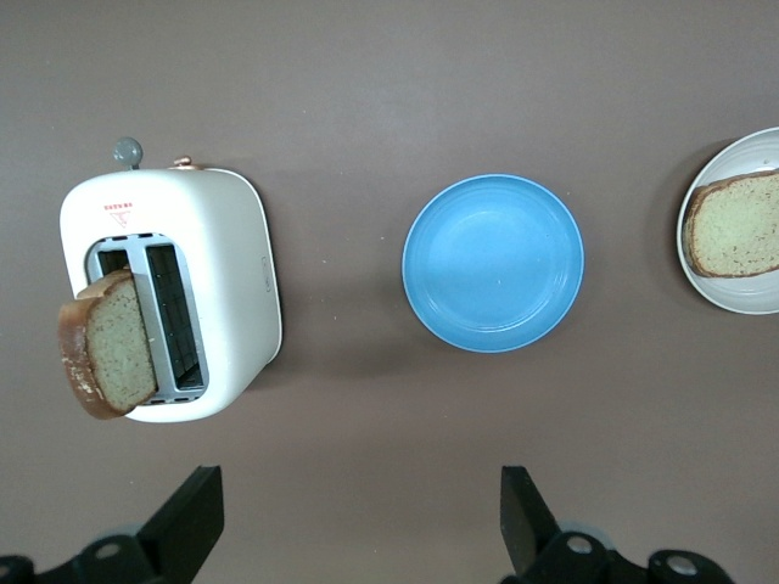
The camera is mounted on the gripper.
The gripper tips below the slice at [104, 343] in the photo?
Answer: yes
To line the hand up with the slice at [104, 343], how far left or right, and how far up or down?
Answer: left by 0.21 m and up by 0.01 m
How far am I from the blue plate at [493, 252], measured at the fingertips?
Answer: 0.40 m
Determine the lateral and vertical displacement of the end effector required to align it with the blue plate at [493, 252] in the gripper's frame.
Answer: right by 0.12 m and up by 0.08 m
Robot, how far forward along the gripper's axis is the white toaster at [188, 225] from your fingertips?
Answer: 0.23 m
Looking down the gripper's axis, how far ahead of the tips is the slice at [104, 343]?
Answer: 0.19 m
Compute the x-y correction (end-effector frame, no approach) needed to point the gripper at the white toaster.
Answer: left by 0.16 m and up by 0.10 m
